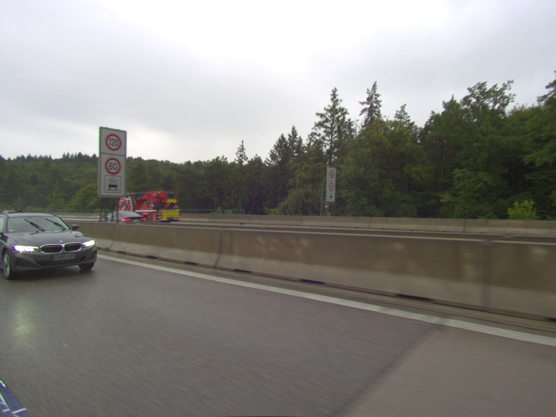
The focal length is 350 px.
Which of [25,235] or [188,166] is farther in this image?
[188,166]

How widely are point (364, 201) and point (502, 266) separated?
47314 mm

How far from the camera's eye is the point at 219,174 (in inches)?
2723

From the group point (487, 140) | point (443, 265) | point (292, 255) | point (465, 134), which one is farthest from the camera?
point (465, 134)

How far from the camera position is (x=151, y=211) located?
34.2m

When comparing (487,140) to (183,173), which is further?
(183,173)

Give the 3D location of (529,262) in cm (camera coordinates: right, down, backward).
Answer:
(353, 74, -499)

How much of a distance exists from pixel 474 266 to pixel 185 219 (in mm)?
28032

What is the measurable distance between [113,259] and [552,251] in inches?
425

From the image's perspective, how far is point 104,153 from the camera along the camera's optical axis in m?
14.6

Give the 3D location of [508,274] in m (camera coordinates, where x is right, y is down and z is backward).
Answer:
(3.30, 0.92, -5.09)

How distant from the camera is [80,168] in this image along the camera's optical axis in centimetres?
1423

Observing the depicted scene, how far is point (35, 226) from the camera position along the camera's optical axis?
954 cm

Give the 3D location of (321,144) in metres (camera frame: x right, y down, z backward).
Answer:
(7.11, -10.32, -57.24)

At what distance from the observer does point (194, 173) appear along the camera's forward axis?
7332 centimetres

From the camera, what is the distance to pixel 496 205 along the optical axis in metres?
49.2

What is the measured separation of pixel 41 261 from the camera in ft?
32.7

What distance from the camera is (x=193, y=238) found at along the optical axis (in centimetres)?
975

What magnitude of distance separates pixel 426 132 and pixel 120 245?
61.6 metres

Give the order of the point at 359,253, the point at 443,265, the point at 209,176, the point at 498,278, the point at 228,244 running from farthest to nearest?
the point at 209,176
the point at 228,244
the point at 359,253
the point at 443,265
the point at 498,278

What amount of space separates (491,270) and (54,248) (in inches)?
423

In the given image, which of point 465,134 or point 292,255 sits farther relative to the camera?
point 465,134

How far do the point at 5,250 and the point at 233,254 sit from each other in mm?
6201
